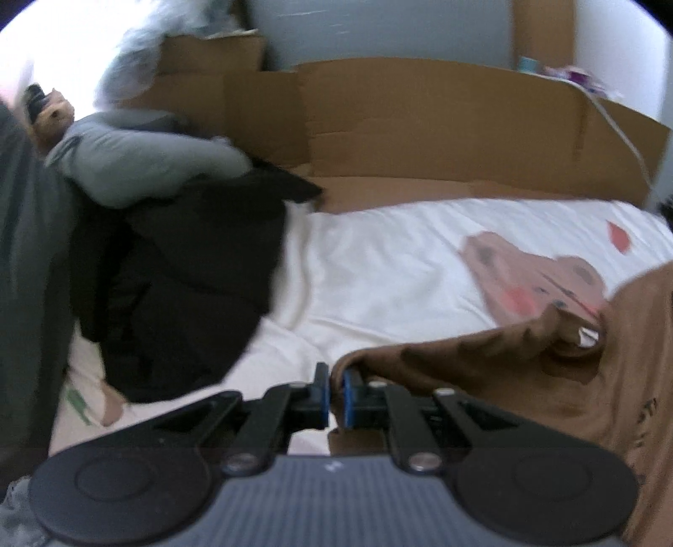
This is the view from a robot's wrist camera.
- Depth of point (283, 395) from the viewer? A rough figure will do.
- 9 cm.
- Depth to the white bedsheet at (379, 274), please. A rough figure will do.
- 33 cm.
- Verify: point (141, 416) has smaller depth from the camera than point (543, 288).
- Yes.
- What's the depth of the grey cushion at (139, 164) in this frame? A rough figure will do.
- 25 cm.
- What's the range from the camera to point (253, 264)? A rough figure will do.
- 29 cm.
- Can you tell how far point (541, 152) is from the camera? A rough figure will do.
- 41 cm.
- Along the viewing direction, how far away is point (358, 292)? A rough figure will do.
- 32 cm.
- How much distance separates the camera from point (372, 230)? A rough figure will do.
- 38 cm.
